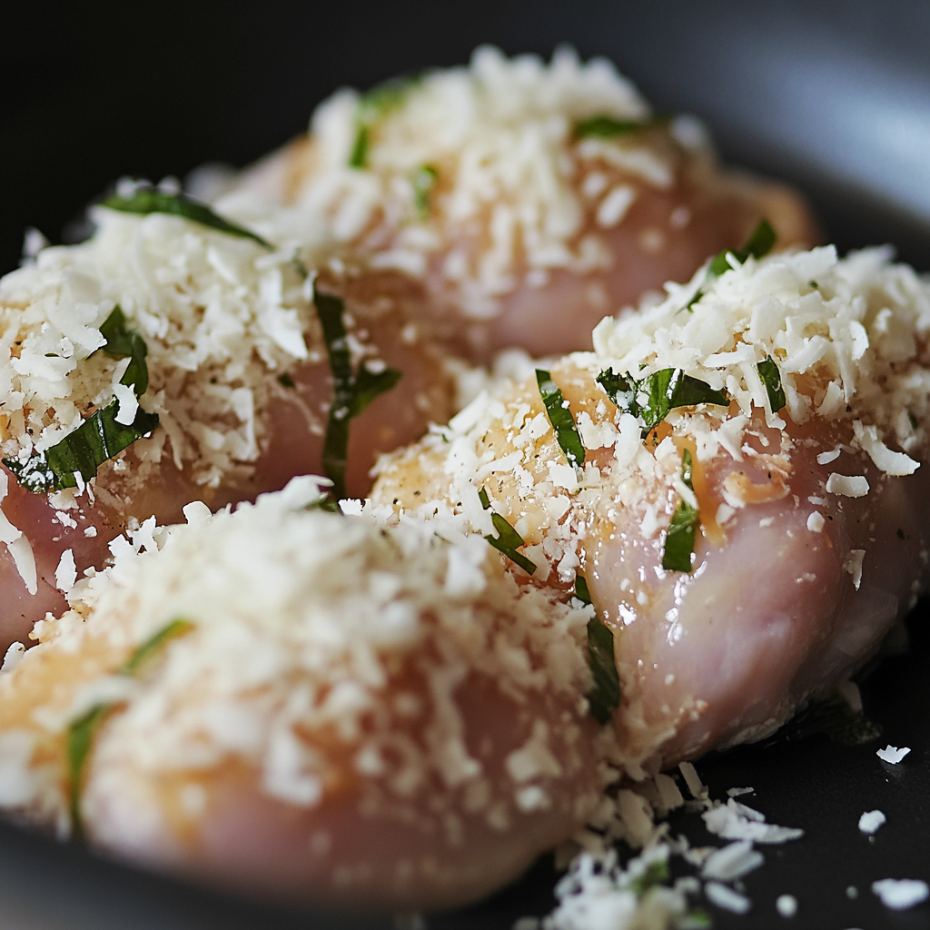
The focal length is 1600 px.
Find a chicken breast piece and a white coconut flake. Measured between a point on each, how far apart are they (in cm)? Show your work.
Chicken breast piece: at (516, 195), depth ≈ 31.5 cm
White coconut flake: at (732, 861), depth ≈ 22.9 cm
Offset across the image ≈ 11.4 cm
Depth offset = 31.5 − 22.9 = 8.6 cm
Total distance = √(offset across the image² + depth offset²) = √(11.4² + 8.6²) = 14.3 cm
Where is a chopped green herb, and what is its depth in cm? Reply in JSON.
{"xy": [101, 712], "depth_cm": 21.2}
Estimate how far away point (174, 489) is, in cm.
26.2
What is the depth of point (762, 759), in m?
0.255
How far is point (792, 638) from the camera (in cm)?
24.3
